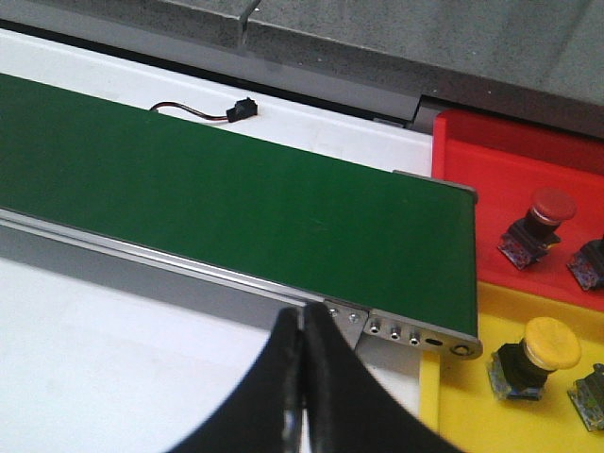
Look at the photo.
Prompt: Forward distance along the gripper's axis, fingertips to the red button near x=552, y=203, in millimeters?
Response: ~292 millimeters.

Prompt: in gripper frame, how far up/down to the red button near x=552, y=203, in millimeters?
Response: 63 millimeters down.

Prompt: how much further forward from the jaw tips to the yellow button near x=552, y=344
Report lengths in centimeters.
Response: ~17.0 centimeters.

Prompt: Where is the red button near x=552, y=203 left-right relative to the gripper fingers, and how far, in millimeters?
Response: 217 millimeters right.

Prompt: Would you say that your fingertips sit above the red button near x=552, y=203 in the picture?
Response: No.

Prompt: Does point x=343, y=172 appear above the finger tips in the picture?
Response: Yes.

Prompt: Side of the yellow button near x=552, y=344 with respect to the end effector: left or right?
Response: Right.

